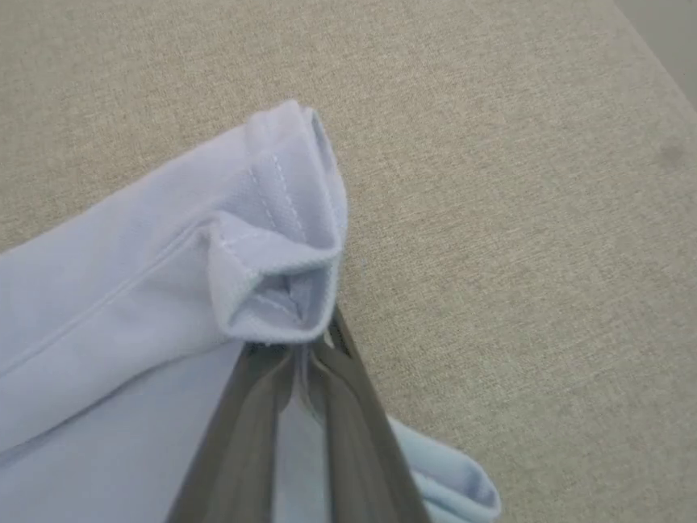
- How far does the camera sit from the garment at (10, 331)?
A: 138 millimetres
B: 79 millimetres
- A
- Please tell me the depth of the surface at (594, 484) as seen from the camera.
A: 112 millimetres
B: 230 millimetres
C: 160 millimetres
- C
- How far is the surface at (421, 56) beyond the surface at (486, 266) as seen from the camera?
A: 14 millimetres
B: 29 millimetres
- B
